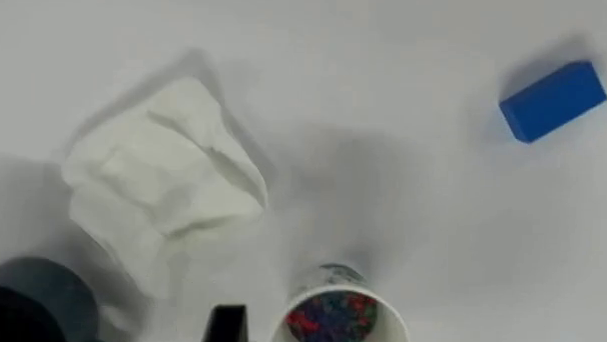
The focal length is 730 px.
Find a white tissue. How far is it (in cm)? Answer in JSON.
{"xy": [160, 173], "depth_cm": 53.2}
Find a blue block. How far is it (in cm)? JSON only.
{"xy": [568, 93], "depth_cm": 50.0}
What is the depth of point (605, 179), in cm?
53.7
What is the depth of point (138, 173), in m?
0.532
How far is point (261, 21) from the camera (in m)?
0.512
